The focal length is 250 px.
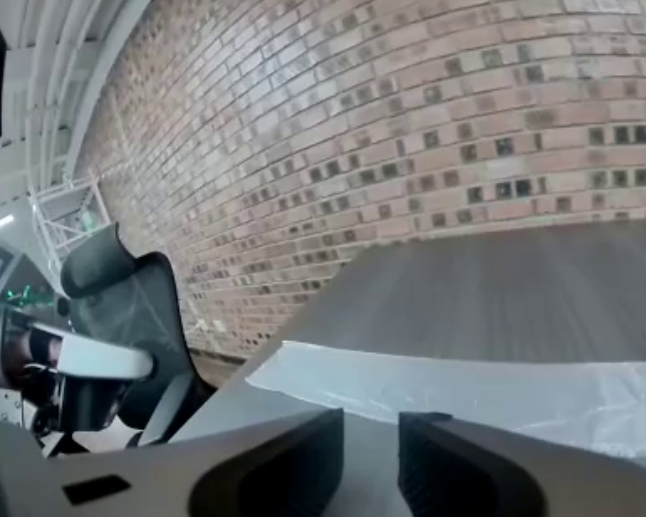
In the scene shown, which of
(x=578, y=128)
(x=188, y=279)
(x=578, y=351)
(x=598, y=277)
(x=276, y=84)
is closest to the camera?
(x=578, y=351)

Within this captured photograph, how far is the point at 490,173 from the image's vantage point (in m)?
0.569

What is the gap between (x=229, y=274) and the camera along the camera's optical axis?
136.3 cm

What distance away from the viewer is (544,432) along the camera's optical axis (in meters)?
0.133

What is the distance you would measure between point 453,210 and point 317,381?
60.2cm

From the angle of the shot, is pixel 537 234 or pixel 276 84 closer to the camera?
pixel 537 234

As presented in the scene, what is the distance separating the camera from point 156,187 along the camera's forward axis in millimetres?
1440

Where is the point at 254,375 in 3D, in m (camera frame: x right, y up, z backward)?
(-0.117, -0.186, -0.383)

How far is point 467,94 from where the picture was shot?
527 mm

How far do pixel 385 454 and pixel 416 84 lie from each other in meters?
0.792

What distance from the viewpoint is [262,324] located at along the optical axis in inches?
54.99

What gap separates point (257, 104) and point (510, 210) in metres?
0.918

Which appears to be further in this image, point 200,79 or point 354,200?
point 200,79

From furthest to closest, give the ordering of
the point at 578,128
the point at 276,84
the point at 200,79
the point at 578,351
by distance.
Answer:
the point at 200,79, the point at 276,84, the point at 578,128, the point at 578,351

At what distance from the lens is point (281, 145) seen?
88.2 centimetres

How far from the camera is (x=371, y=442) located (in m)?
0.205

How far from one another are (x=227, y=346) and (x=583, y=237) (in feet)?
6.629

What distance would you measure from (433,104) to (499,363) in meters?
0.653

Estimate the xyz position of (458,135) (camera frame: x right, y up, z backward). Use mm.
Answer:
(348, 340, -578)

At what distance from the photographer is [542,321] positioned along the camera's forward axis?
0.822 feet

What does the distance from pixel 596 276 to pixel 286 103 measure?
96.9 cm

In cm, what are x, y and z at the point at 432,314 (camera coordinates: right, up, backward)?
(17.3, -8.9, -36.7)

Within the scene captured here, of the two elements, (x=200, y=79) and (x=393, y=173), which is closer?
(x=393, y=173)
